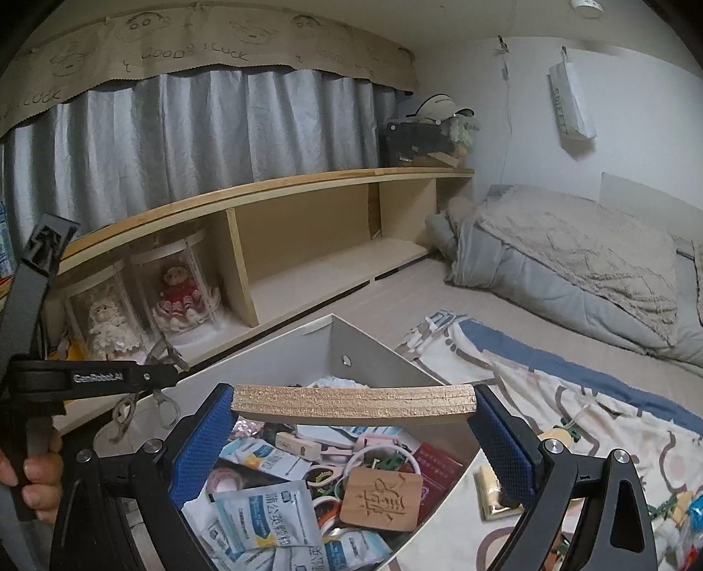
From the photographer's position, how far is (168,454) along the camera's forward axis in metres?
0.058

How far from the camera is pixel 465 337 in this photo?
0.481m

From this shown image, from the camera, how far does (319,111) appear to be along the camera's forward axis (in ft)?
2.724

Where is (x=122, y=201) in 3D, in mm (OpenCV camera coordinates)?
(-581, -227, 519)

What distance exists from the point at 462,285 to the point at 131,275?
81.1 centimetres

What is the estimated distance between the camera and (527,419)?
32.4cm

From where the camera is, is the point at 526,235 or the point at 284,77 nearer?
the point at 526,235

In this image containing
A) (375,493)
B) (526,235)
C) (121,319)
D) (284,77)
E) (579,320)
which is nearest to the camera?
(375,493)

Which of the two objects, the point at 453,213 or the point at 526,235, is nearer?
the point at 526,235

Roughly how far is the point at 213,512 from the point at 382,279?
27.64 inches

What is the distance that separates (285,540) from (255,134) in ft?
3.037

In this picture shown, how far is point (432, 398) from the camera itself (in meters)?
0.099

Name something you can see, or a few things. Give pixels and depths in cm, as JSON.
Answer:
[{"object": "white box", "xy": [373, 354], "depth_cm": 35.3}, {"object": "wooden block", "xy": [353, 402], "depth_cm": 9.9}, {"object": "carved wooden tag", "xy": [381, 499], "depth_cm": 21.0}, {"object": "patterned sheet", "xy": [579, 404], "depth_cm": 31.1}]

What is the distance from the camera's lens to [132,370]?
0.386 feet

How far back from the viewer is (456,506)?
9.26 inches

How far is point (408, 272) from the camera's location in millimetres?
842

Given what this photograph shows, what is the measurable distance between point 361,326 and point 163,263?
0.455 metres

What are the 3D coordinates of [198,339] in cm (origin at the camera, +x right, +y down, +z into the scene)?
(-31.7, 10.7, 51.4)
